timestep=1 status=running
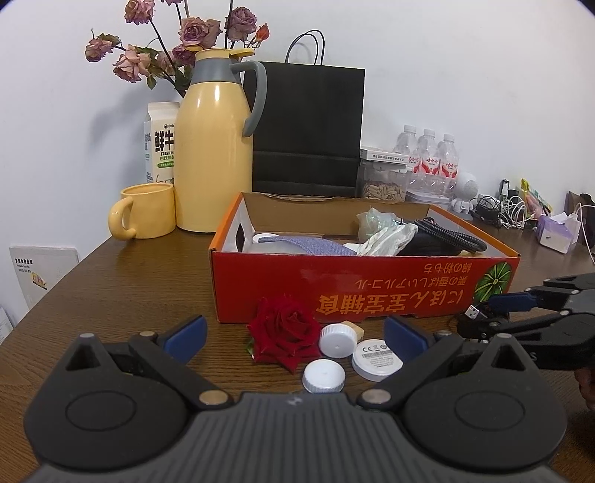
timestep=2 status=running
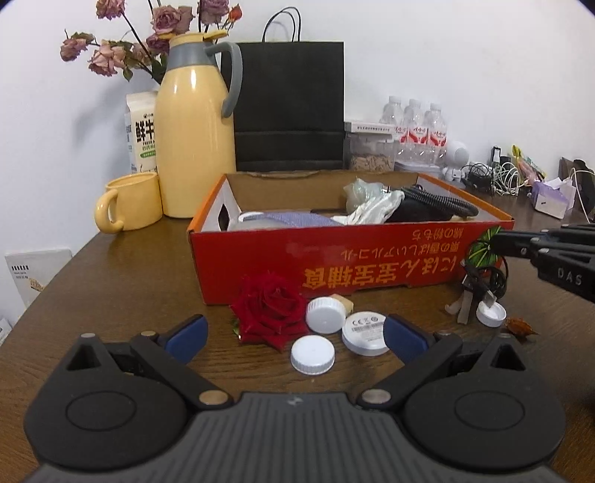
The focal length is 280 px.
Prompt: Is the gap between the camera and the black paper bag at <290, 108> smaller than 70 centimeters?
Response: Yes.

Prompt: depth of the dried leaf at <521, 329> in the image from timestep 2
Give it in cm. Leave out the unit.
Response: 17.6

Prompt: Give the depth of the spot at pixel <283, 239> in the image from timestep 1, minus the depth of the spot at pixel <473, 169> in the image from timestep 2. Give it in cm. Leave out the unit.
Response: -34.0

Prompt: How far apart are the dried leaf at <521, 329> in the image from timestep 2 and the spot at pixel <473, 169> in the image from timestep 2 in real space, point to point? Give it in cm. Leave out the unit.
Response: 67.4

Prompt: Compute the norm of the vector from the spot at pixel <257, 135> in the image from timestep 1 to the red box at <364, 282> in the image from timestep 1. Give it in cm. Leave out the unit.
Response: 43.1

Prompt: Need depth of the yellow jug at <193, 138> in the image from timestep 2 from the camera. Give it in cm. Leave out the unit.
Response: 38.1

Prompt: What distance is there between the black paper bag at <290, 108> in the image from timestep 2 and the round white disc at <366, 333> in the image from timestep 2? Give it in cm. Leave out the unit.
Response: 47.9

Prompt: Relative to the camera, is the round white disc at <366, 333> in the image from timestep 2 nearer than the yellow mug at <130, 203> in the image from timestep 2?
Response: Yes.

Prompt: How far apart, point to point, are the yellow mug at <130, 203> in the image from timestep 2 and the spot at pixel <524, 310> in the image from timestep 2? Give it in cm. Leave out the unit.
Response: 54.3

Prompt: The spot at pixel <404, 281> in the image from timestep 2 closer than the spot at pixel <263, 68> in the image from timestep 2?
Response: Yes.

